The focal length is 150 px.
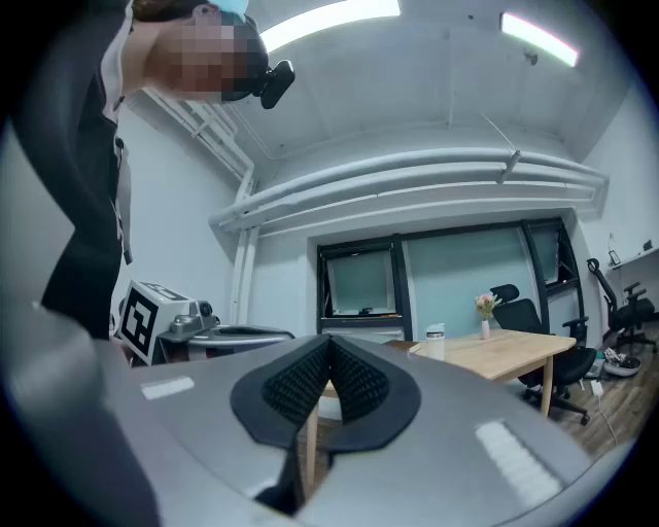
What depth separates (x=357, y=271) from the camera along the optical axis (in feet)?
6.19

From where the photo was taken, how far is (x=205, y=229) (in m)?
1.54

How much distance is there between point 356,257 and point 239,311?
1477 millimetres

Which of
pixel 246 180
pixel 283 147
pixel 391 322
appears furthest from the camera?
pixel 283 147

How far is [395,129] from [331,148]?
912 millimetres

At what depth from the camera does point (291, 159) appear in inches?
79.20

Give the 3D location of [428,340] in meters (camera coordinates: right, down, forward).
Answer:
(0.471, 0.382, 0.637)

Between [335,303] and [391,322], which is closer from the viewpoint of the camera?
[391,322]

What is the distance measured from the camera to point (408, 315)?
4.466ft

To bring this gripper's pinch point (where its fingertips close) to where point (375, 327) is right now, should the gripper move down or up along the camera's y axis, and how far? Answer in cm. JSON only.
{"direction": "down", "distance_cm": 62.1}

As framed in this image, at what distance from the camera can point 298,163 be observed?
76.97 inches

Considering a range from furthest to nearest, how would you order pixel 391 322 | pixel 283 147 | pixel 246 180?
pixel 283 147
pixel 246 180
pixel 391 322

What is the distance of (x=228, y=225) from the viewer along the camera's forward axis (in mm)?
1732

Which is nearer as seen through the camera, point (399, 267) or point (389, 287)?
point (399, 267)

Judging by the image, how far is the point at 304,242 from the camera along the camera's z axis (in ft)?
5.49

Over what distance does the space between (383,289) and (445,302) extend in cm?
68.8

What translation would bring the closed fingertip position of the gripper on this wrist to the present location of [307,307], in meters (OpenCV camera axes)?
(-0.235, 0.401, 1.392)

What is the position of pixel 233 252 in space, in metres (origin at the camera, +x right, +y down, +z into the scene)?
(-1.363, -0.124, 1.943)

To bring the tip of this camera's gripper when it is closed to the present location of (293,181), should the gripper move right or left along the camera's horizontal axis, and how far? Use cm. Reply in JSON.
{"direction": "left", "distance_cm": 31.1}

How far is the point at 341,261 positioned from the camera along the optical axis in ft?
6.46

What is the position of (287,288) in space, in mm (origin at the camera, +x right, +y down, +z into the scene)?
(-461, 285, 1585)

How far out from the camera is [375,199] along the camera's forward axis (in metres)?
1.40

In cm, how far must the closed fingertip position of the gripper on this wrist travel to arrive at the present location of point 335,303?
189.3

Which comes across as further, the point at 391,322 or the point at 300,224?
the point at 300,224

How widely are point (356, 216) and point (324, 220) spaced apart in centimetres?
36.0

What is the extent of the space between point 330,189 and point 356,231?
48.7 centimetres

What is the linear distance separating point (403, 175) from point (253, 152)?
208.0 centimetres
